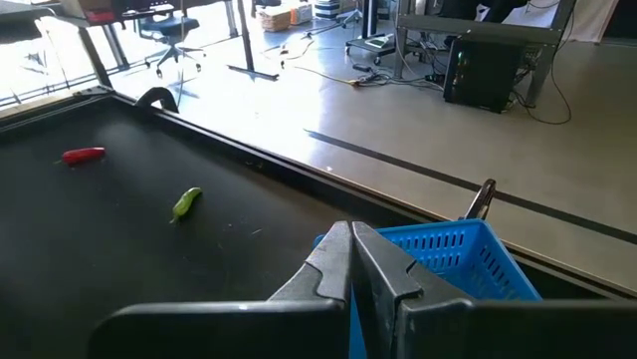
Tell me how far it is between pixel column 173, row 31 and pixel column 516, row 277. In metres, please. Number only. Answer: 4.05
What is the distance between pixel column 593, row 86 and pixel column 609, row 283, measured point to point (metres)? Number only. Answer: 3.49
What depth does the camera see pixel column 376, row 130 at (metres)? Number only. Answer: 2.39
What depth does the camera see pixel column 593, row 86 at (metres)? Number only. Answer: 2.86
how much further is pixel column 173, row 31 than pixel column 516, row 277 from the cam
In metres, please. Number only. Answer: 3.23
Estimate how far from the lens pixel column 609, row 283 is. In metres, please. Number only. Answer: 0.28
